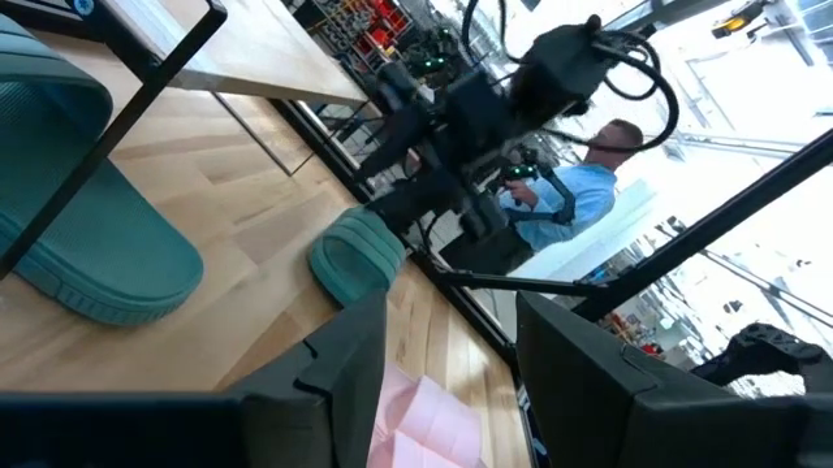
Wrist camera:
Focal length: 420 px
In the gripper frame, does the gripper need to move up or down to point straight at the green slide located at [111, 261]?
down

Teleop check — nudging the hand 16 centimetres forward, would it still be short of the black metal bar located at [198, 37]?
no

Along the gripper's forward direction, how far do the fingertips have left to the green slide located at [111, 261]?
10.7 centimetres

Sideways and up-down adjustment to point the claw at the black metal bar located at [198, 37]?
left: 9.4 centimetres / up: 7.3 centimetres

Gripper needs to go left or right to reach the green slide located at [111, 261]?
left

